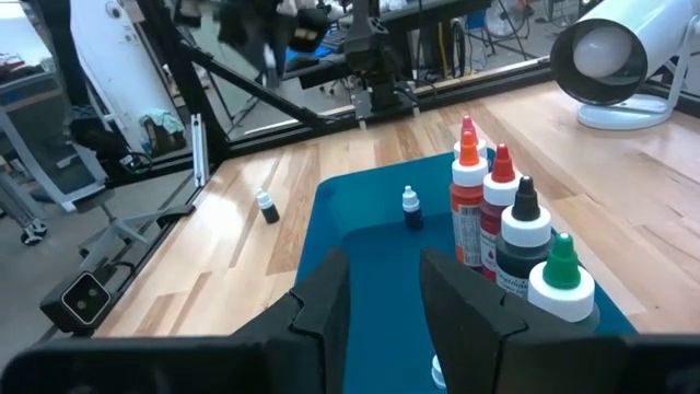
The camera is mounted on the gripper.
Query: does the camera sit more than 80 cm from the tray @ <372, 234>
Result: No
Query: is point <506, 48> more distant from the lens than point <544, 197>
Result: Yes
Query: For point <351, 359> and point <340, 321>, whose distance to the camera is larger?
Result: Point <351, 359>
